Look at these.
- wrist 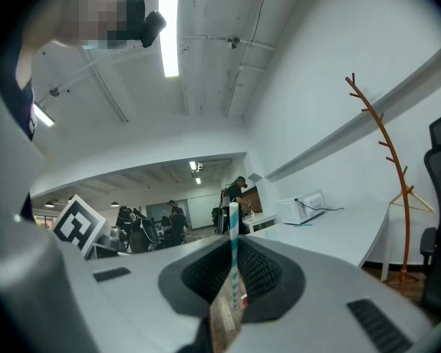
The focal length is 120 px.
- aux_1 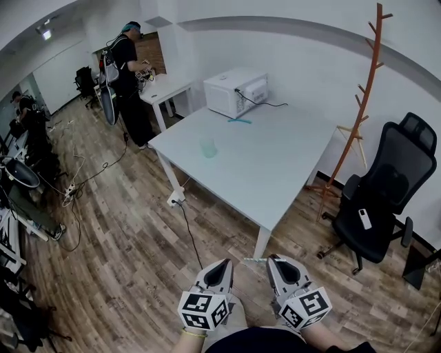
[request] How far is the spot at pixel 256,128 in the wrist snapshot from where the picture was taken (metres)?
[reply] Roughly 2.19 meters.
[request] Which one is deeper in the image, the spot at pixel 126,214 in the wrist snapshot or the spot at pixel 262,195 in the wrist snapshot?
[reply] The spot at pixel 262,195 in the wrist snapshot.
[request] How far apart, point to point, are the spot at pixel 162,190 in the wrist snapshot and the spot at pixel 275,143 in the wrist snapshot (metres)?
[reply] Roughly 5.81 meters.
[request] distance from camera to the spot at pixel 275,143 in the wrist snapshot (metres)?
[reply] Roughly 1.68 meters.
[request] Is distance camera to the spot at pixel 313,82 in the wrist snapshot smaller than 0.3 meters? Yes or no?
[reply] No.
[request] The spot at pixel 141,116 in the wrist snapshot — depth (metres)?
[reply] Roughly 2.39 meters.
